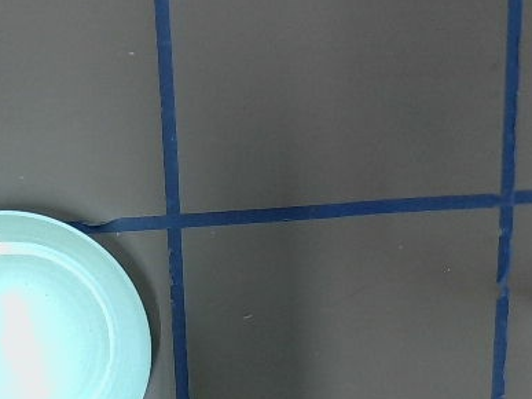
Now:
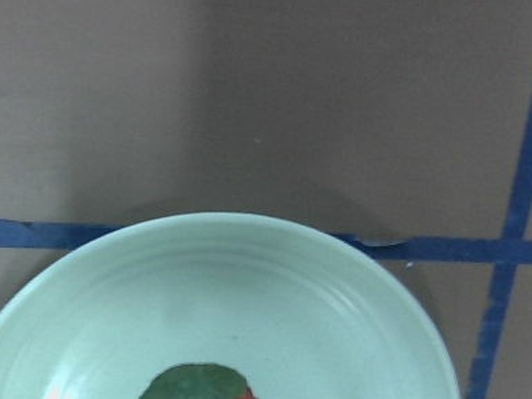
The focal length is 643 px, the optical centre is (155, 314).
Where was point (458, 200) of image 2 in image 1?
[135, 196]
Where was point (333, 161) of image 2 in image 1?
[62, 183]
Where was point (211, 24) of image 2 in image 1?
out of view
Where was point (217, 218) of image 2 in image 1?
out of view
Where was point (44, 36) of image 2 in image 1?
out of view
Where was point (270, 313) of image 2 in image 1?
[40, 266]
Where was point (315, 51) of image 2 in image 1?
[40, 130]
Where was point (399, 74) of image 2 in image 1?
[86, 136]
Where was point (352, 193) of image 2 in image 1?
[76, 199]
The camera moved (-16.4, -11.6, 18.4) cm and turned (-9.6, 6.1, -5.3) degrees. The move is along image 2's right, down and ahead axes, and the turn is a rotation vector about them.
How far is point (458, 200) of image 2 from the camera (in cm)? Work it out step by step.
In image 1: (135, 196)
Lens distortion: small
Corrected for the turn = (135, 196) rotated by (9.6, -6.1, 5.3) degrees = (80, 74)
Shift in x = 80 − 458 = -378 px
Pixels from centre = 80 − 155 = -75 px
Depth = (focal length × move right − pixels from centre × move ahead) ÷ shift = (643 × (-16.4) − (-75) × 18.4) ÷ (-378) = (-10545.2 − (-1380)) ÷ (-378) = -9165.2 ÷ (-378) = 24.2 cm
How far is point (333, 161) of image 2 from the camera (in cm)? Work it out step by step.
In image 1: (62, 183)
Lens distortion: small
Corrected for the turn = (62, 183) rotated by (9.6, -6.1, 5.3) degrees = (3, 49)
Shift in x = 3 − 333 = -330 px
Pixels from centre = 3 − 155 = -152 px
Depth = (focal length × move right − pixels from centre × move ahead) ÷ shift = (643 × (-16.4) − (-152) × 18.4) ÷ (-330) = (-10545.2 − (-2796.8)) ÷ (-330) = -7748.4 ÷ (-330) = 23.5 cm
